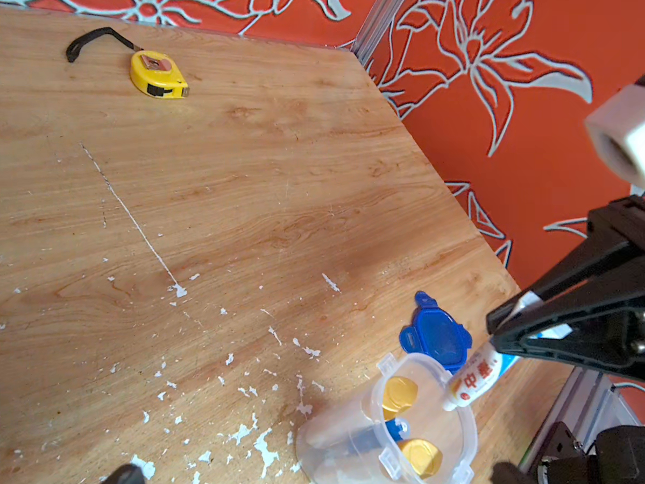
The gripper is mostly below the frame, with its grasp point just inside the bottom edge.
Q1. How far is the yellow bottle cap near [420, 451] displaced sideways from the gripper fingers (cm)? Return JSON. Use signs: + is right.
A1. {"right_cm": 7.0}

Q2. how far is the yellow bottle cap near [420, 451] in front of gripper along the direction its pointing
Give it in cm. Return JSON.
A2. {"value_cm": 10.6}

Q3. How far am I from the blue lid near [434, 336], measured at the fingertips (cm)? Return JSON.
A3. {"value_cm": 40.8}

